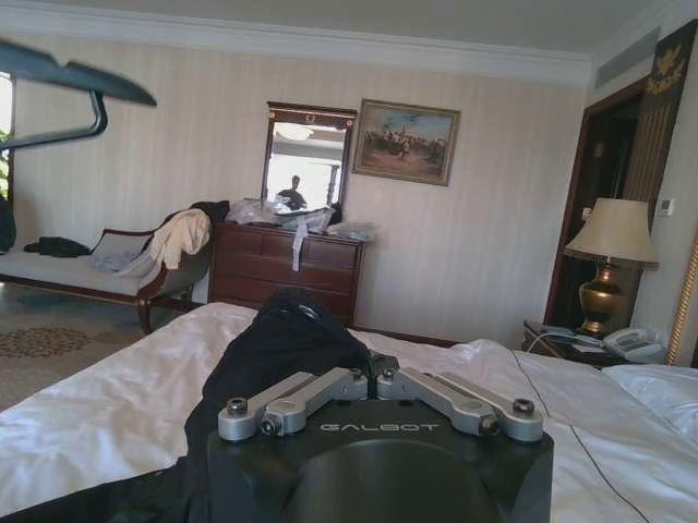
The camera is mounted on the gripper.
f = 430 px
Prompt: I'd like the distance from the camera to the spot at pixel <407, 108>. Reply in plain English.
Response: It's about 3.53m away.

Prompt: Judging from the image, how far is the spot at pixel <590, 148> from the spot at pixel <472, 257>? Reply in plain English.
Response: 1.23m or so.

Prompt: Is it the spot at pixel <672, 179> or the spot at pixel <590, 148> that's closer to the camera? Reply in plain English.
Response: That would be the spot at pixel <672, 179>.

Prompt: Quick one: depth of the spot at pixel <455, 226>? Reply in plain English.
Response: It's 3.61m away.

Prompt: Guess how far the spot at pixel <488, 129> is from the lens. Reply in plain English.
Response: Around 3.49m.

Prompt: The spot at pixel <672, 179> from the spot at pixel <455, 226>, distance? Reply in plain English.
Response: About 1.61m, straight-line.

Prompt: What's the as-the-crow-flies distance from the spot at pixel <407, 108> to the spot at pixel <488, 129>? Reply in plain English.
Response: Estimated: 0.68m.

